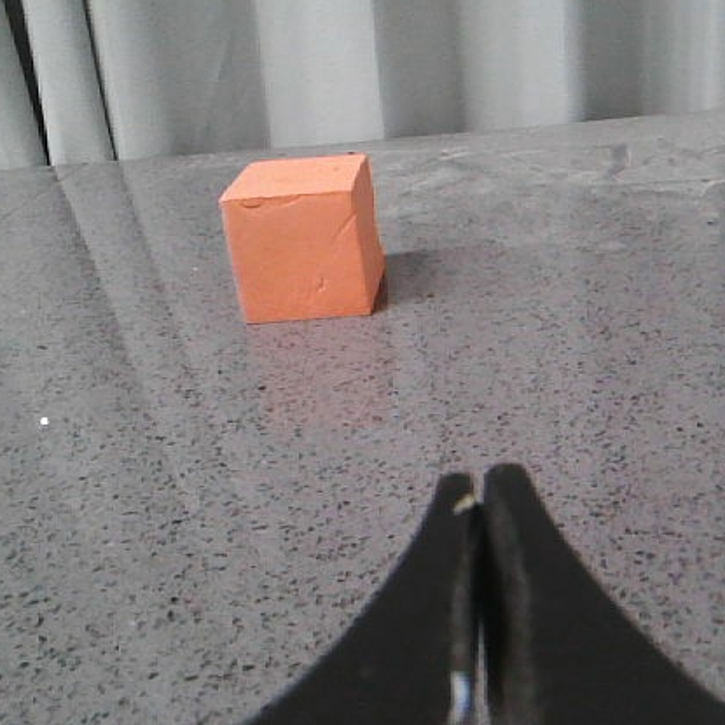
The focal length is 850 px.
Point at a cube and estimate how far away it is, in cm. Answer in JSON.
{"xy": [299, 215], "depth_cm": 36.9}
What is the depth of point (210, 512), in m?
0.274
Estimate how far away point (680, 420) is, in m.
0.293
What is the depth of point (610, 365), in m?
0.334
